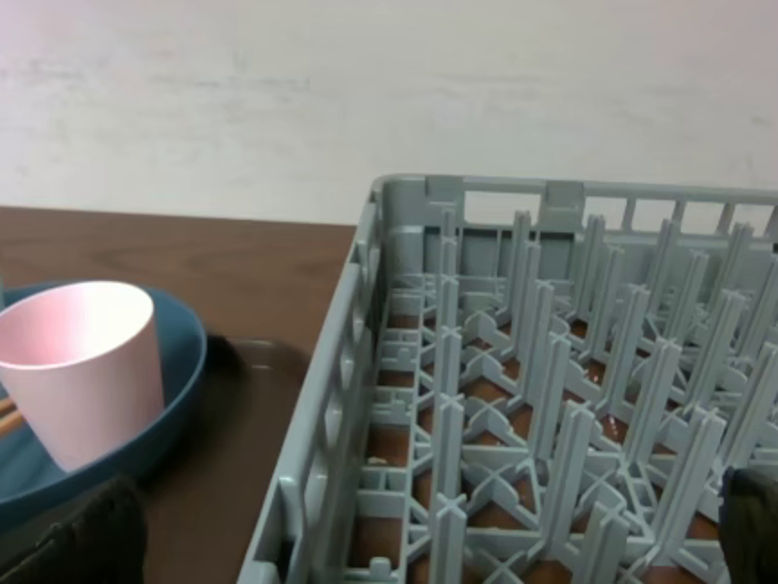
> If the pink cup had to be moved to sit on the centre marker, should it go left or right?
Right.
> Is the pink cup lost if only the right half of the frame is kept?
Yes.
